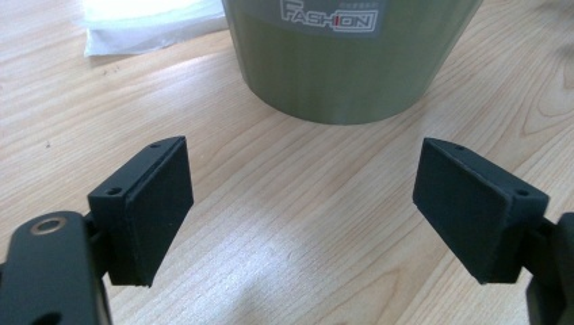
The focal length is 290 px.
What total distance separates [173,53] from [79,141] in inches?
4.32

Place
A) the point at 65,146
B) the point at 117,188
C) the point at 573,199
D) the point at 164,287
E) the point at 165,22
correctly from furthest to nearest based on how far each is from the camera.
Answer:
1. the point at 165,22
2. the point at 65,146
3. the point at 573,199
4. the point at 164,287
5. the point at 117,188

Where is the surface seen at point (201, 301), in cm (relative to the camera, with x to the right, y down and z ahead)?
(-4.3, 6.9, 14.6)

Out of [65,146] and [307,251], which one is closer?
[307,251]

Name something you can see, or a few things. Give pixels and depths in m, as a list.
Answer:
- bin (345, 61): 0.161 m

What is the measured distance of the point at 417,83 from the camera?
0.19 m

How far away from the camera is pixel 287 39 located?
0.16 meters

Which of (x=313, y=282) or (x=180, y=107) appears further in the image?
(x=180, y=107)

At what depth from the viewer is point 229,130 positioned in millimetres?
209

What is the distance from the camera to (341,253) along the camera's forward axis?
0.16 m

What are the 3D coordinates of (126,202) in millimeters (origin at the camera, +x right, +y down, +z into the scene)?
(-37, 9, 67)

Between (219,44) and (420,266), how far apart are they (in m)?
0.24

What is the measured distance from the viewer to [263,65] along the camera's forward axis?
190 millimetres

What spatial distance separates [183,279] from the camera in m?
0.15

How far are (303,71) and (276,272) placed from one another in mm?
115

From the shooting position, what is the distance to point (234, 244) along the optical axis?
6.38 inches

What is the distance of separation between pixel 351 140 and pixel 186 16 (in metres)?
0.22

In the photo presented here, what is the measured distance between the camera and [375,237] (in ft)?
0.54
